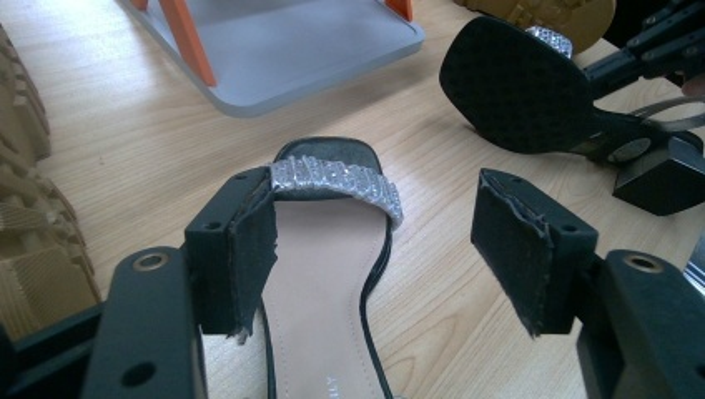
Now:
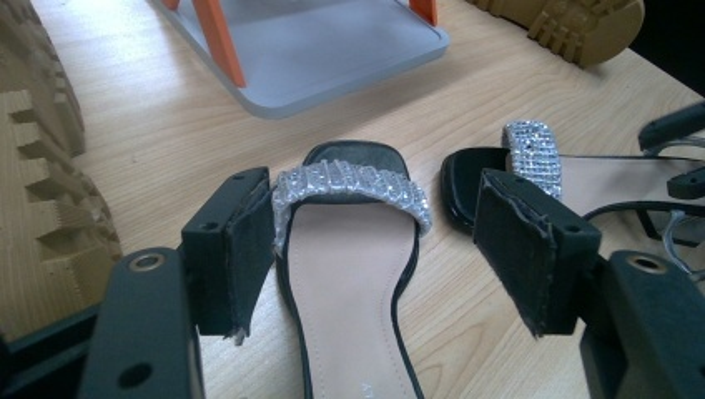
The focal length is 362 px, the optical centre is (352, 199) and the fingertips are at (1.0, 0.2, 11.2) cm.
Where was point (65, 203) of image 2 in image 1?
[13, 205]
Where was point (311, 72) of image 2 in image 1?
[285, 70]
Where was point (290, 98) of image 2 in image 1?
[262, 97]
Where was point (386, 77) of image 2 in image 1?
[361, 73]
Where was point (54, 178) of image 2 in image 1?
[0, 180]
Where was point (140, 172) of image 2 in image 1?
[108, 173]
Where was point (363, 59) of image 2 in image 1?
[337, 55]
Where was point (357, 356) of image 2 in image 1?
[323, 351]
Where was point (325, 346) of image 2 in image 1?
[290, 342]
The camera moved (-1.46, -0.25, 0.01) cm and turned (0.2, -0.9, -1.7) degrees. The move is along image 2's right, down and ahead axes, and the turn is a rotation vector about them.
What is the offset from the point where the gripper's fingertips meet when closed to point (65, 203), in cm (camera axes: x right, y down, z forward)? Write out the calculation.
Match in image 1: (13, 205)
Lens distortion: small
With the camera's turn undone = (13, 205) rotated by (-0.2, 0.9, 1.7) degrees = (23, 196)
Parallax in x = 23 − 65 = -42 px
Pixels from centre = 23 − 352 = -329 px
Depth = (focal length × move right − pixels from centre × move ahead) ÷ parallax = (362 × (-1.46) − (-329) × 0.01) ÷ (-42) = (-528.52 − (-3.29)) ÷ (-42) = -525.23 ÷ (-42) = 12.5 cm
Right of the camera = (x − centre x) × depth ÷ focal length = (65 − 352) × 12.5 ÷ 362 = -9.9 cm
Down from the camera = (y − centre y) × depth ÷ focal length = (203 − 199) × 12.5 ÷ 362 = 0.1 cm
From the fingertips = (right, down, depth) − fingertips = (-9.9, 0.1, 12.5) − (1.0, 0.2, 11.2) = (-10.9, -0.1, 1.3) cm
Between the fingers? no
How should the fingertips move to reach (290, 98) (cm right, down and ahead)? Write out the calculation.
Match in image 1: (262, 97)
Lens distortion: small
With the camera's turn undone = (262, 97) rotated by (-0.2, 0.9, 1.7) degrees = (271, 96)
Parallax in x = 271 − 290 = -19 px
Pixels from centre = 271 − 352 = -81 px
Depth = (focal length × move right − pixels from centre × move ahead) ÷ parallax = (362 × (-1.46) − (-81) × 0.01) ÷ (-19) = (-528.52 − (-0.81)) ÷ (-19) = -527.71 ÷ (-19) = 27.8 cm
Right of the camera = (x − centre x) × depth ÷ focal length = (290 − 352) × 27.8 ÷ 362 = -4.8 cm
Down from the camera = (y − centre y) × depth ÷ focal length = (98 − 199) × 27.8 ÷ 362 = -7.8 cm
From the fingertips = (right, down, depth) − fingertips = (-4.8, -7.8, 27.8) − (1.0, 0.2, 11.2) = (-5.8, -8.0, 16.6) cm
Between the fingers? no
